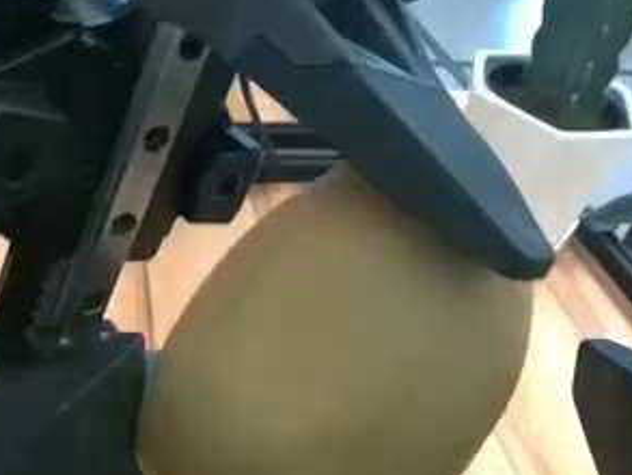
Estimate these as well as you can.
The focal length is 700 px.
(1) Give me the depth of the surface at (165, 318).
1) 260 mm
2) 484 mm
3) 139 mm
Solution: 2
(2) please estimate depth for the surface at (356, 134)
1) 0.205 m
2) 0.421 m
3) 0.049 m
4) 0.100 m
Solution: 4
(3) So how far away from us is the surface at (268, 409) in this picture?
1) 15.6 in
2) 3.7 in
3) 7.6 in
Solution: 2
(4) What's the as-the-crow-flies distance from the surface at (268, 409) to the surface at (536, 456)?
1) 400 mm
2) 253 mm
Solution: 1
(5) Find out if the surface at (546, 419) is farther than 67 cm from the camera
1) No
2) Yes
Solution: 1
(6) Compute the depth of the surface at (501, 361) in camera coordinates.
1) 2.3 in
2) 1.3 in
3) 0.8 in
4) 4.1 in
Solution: 4
